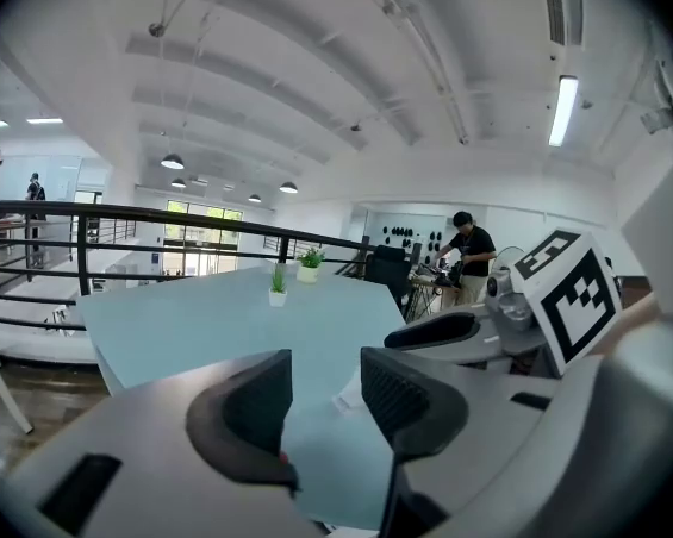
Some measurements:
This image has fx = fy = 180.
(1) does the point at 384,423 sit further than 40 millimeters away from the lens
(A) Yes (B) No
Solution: (A) Yes
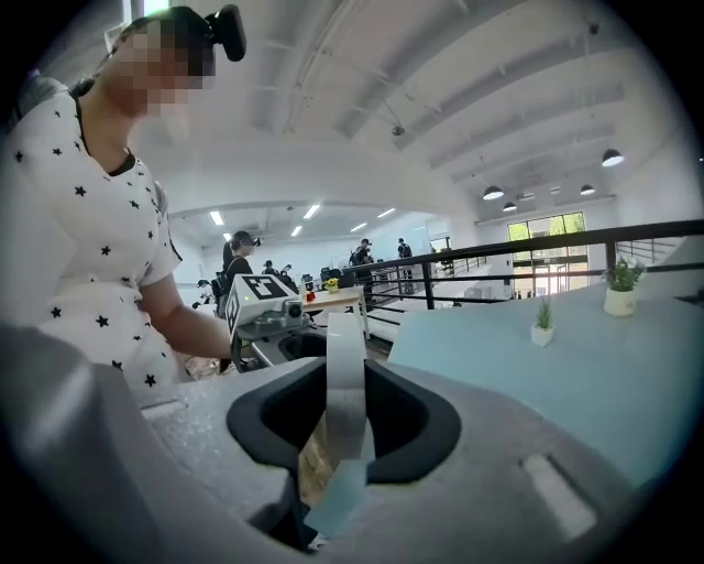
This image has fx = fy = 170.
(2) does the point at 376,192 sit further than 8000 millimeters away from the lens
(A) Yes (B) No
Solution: (B) No
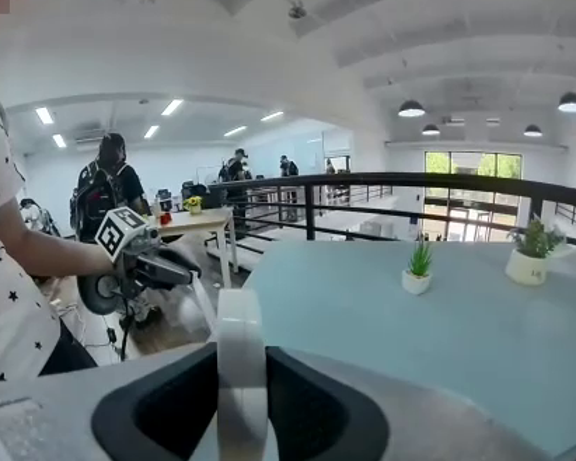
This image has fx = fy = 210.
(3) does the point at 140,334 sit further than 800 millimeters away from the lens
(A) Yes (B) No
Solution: (A) Yes
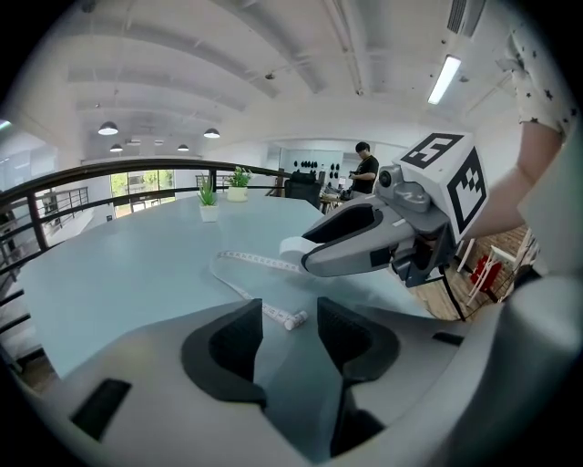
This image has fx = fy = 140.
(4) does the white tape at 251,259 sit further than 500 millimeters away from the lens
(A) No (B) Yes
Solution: (A) No
